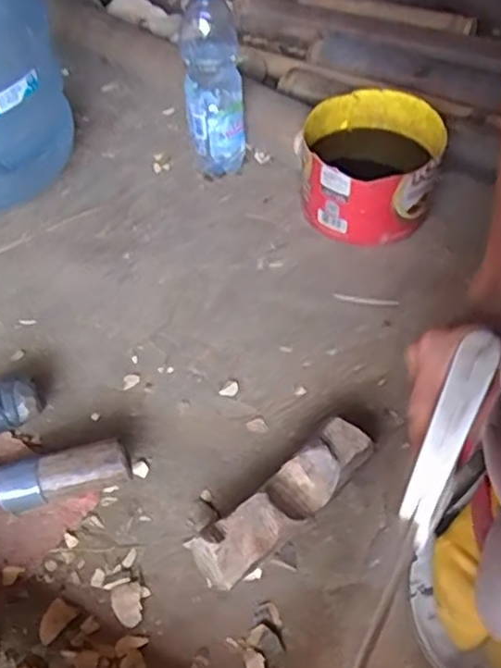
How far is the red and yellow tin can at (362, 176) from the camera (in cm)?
77.6
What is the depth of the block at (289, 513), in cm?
54.5
